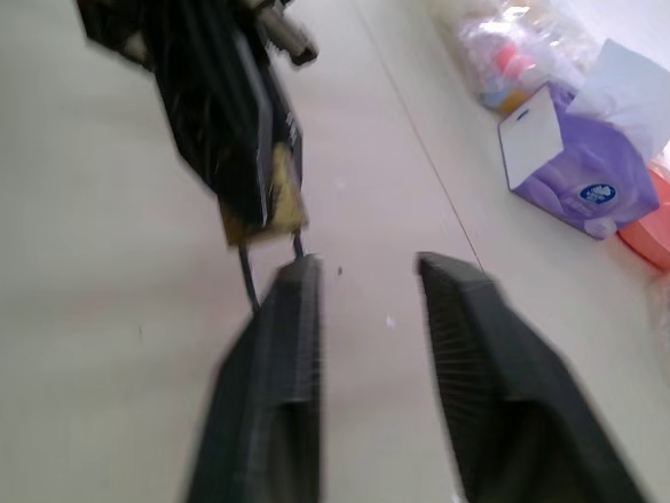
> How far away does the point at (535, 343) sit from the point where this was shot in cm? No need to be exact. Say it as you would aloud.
Seven centimetres.
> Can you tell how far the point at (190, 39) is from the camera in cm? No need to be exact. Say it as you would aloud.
Eleven centimetres.
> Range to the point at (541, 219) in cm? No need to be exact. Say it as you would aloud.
Thirty-eight centimetres.
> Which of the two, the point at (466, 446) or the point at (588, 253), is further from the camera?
The point at (588, 253).
